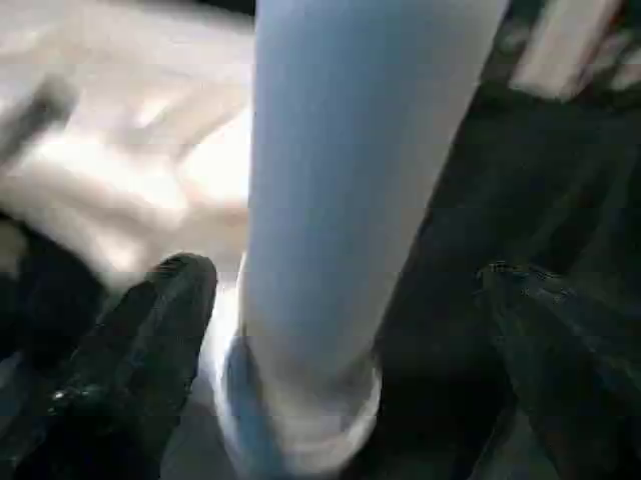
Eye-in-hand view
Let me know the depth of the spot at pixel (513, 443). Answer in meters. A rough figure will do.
Estimated at 0.17m.
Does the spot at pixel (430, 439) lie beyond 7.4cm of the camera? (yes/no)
yes
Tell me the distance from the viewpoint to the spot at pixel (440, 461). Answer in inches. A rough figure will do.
Depth: 6in.
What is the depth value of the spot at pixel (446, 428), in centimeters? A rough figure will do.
17cm from the camera.
